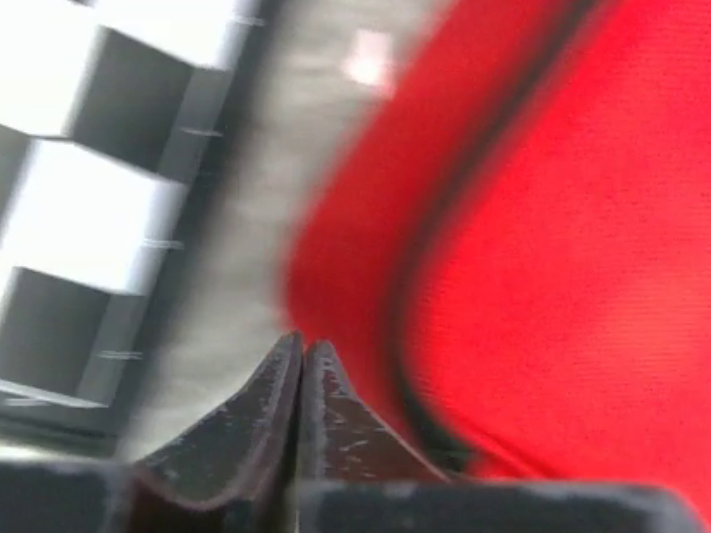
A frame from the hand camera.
Of pixel (x=143, y=337) and pixel (x=582, y=270), the one nearer the lens is pixel (x=582, y=270).
Checking pixel (x=143, y=107) against pixel (x=240, y=183), the farther from the camera turns out to be pixel (x=240, y=183).
From where the picture was taken, pixel (x=71, y=200) is about 188 mm away.
Pixel (x=546, y=361) lies at roughly 171 mm from the camera.
